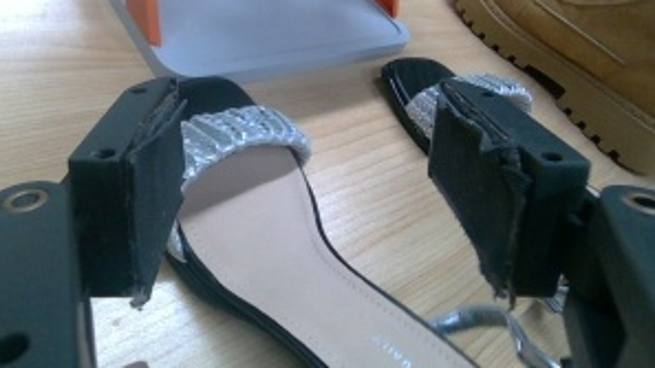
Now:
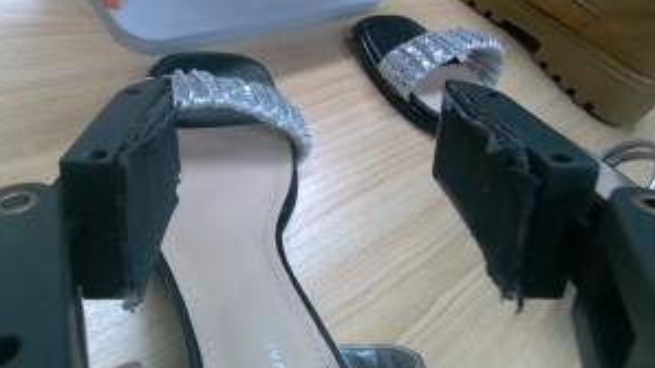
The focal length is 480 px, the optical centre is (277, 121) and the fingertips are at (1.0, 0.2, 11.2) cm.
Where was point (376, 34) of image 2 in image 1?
[404, 76]
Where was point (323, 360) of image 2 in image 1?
out of view
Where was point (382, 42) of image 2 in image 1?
[411, 84]
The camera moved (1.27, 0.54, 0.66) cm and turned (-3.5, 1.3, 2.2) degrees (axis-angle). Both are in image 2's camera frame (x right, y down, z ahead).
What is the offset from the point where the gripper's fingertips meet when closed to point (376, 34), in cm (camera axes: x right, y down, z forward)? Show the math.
Match in image 1: (404, 76)
Lens distortion: small
Without the rotation = (404, 76) rotated by (3.5, -1.3, -2.2) degrees = (391, 42)
Shift in x = 391 - 376 = 15 px
Pixels from centre = 391 - 277 = 114 px
Depth = (focal length * move right - pixels from centre * move ahead) / shift = (480 * 1.27 - 114 * 0.66) / 15 = (609.6 - 75.24) / 15 = 534.36 / 15 = 35.6 cm
Right of the camera = (x - centre x) * depth / focal length = (376 - 277) * 35.6 / 480 = 7.3 cm
Down from the camera = (y - centre y) * depth / focal length = (34 - 121) * 35.6 / 480 = -6.5 cm
Offset = (right, down, depth) - fingertips = (7.3, -6.5, 35.6) - (1.0, 0.2, 11.2) = (6.3, -6.7, 24.4) cm
Between the fingers? no
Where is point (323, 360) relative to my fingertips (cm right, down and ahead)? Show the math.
Match in image 1: out of view, so can't triangulate
Depth ≈ 15.7 cm
Right of the camera = (x - centre x) * depth / focal length = (323 - 277) * 15.7 / 480 = 1.5 cm
Down from the camera = (y - centre y) * depth / focal length = (360 - 121) * 15.7 / 480 = 7.8 cm
Offset = (right, down, depth) - fingertips = (1.5, 7.8, 15.7) - (1.0, 0.2, 11.2) = (0.5, 7.6, 4.5) cm
Between the fingers? no
